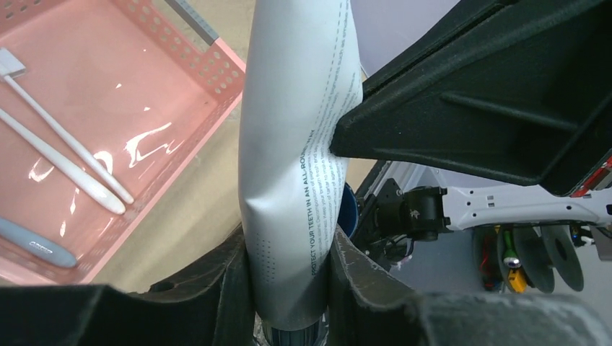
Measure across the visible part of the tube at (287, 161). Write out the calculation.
Real size ~ 3.6 cm
Opposite edges: (239, 157), (347, 168)
Size in pixels = sqrt((347 - 239)**2 + (168 - 157)**2) = 109 px
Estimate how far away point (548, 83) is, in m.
0.10
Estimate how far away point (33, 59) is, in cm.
31.1
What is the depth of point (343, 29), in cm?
7.8
